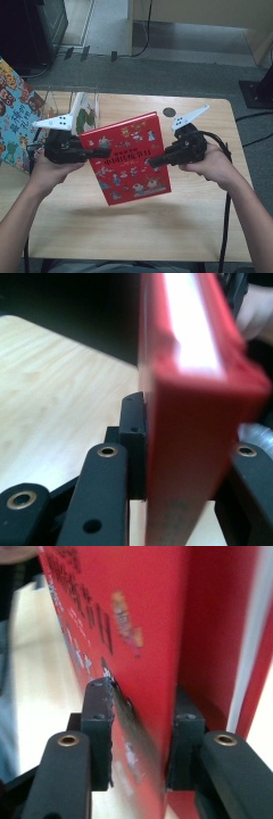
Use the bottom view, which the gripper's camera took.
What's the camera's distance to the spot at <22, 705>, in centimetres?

36.8

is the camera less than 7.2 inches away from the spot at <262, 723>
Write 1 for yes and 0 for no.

0

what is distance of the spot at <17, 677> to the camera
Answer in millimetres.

398

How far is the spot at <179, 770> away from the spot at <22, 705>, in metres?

0.339

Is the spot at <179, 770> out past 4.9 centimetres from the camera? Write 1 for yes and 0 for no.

1

